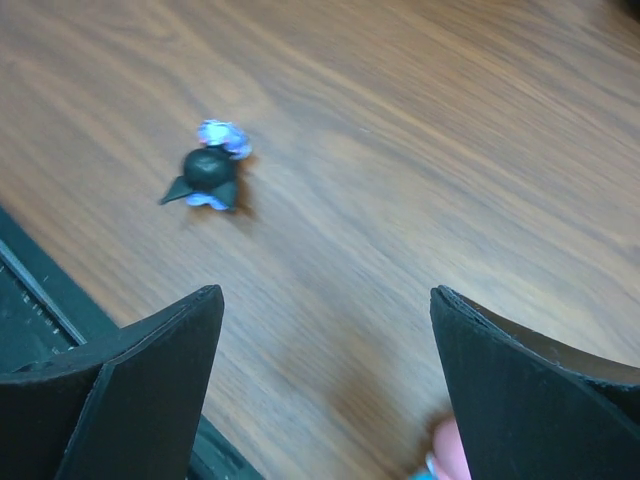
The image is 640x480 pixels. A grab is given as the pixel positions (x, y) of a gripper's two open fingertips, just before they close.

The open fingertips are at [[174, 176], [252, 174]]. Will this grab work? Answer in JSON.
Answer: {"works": true}

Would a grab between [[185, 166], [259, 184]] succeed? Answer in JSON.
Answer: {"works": true}

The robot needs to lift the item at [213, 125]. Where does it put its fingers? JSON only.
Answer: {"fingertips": [[160, 219], [259, 133]]}

